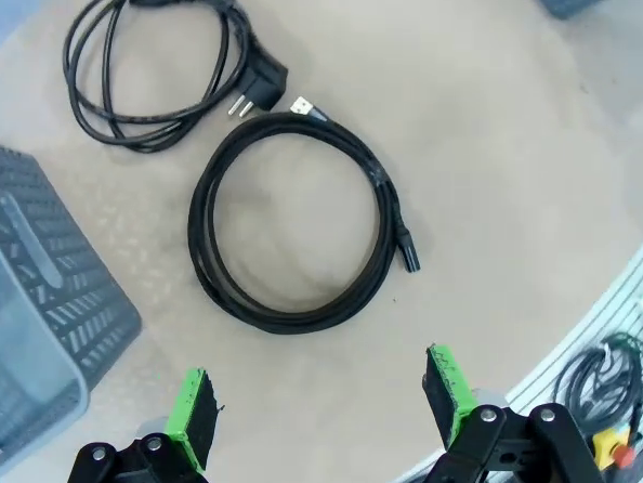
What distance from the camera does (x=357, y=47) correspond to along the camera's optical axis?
0.971 feet

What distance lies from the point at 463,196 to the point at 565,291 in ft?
0.50

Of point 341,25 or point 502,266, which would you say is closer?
point 341,25

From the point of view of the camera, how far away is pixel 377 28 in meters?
0.29

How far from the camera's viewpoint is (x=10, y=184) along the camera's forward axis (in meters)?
0.21

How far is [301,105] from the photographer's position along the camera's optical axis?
0.28 metres

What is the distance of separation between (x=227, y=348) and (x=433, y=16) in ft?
1.11

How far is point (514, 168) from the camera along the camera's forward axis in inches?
12.49

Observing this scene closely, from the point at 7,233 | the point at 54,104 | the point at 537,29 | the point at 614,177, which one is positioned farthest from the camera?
the point at 614,177

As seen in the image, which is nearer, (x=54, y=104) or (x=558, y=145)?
(x=54, y=104)

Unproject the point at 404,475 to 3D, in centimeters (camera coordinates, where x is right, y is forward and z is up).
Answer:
(8.5, 34.2, -23.7)

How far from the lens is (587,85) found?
0.32 metres

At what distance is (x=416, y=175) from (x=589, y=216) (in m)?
0.20

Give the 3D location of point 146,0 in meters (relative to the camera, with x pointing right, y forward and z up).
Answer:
(-0.147, 0.264, 0.205)

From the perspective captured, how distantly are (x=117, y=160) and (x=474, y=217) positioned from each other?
11.97 inches

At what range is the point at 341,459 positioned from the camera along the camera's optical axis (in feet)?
1.09

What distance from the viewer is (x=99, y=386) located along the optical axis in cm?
30.4
